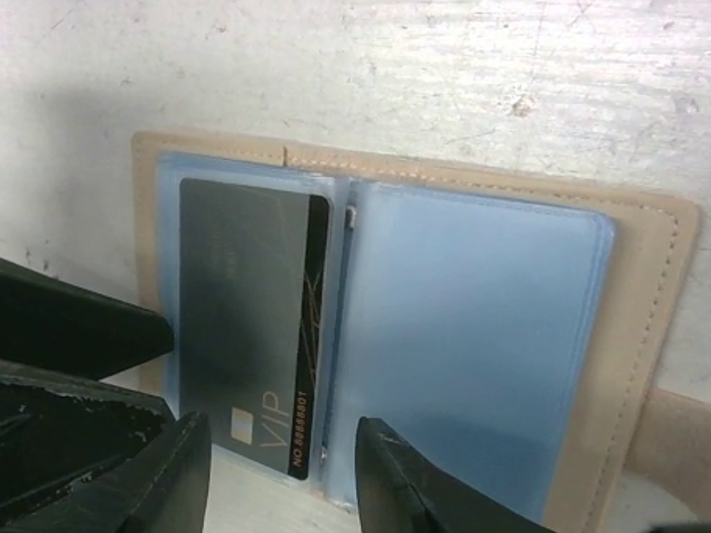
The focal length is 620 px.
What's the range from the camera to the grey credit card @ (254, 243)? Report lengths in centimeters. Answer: 17.8 centimeters
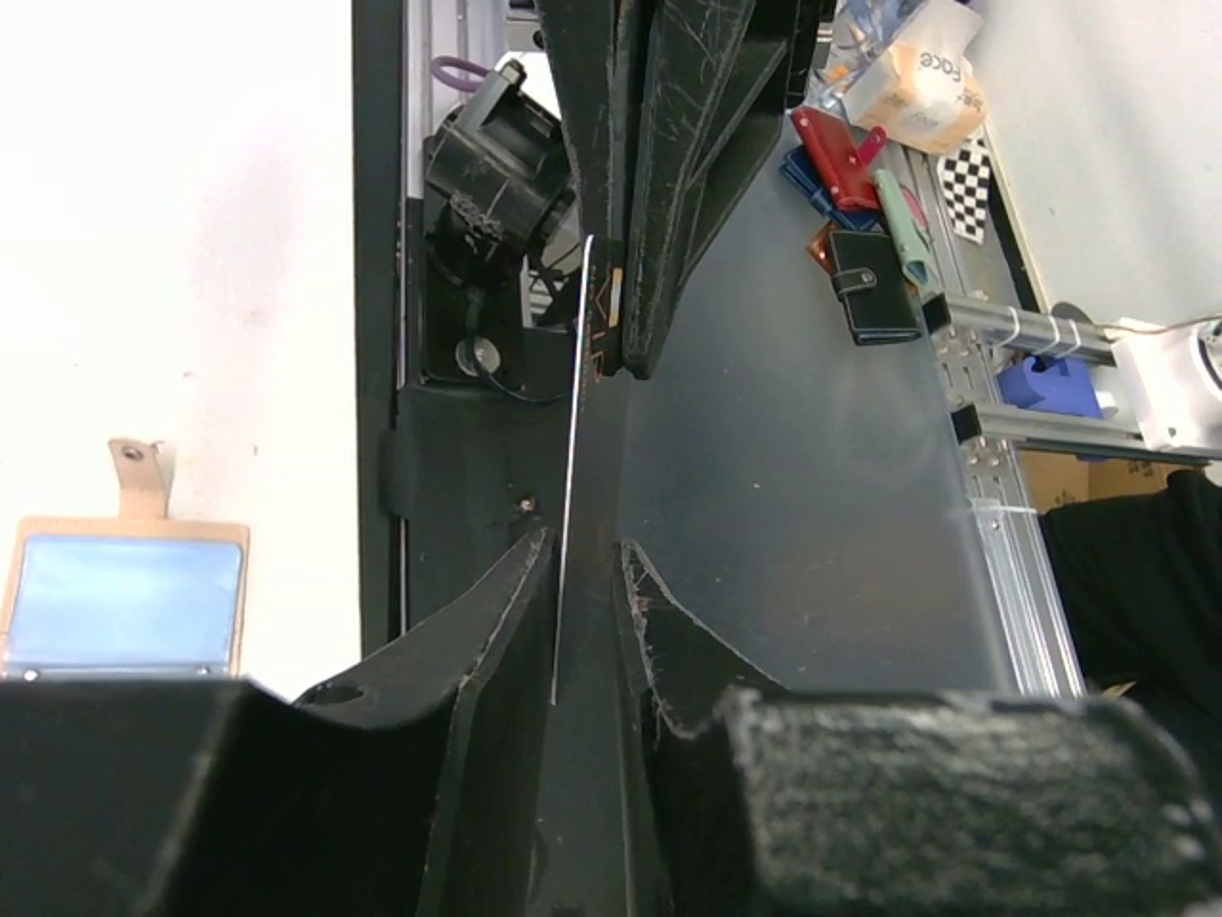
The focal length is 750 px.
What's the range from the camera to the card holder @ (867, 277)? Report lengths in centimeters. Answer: 67.2 centimeters
